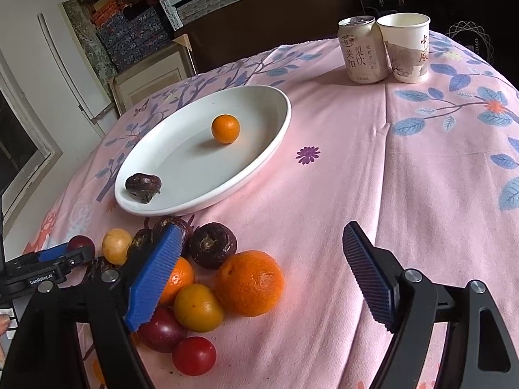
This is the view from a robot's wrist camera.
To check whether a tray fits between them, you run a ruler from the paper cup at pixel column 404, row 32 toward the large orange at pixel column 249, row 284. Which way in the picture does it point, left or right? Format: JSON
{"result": "left"}
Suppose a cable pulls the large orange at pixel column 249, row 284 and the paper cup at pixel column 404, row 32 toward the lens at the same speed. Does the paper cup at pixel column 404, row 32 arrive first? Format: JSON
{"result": "no"}
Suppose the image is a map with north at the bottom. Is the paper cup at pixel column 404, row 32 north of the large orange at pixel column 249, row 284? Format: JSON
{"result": "no"}
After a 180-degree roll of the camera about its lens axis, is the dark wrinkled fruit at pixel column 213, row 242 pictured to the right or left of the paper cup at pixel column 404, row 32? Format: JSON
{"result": "right"}
